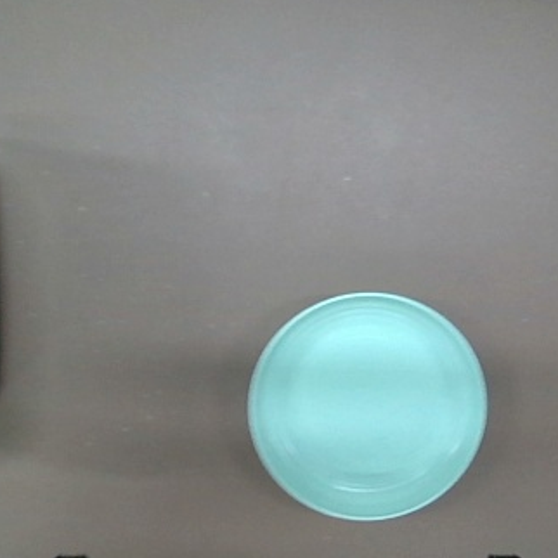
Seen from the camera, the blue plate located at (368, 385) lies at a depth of 58 cm.
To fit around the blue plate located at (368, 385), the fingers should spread 20 cm.
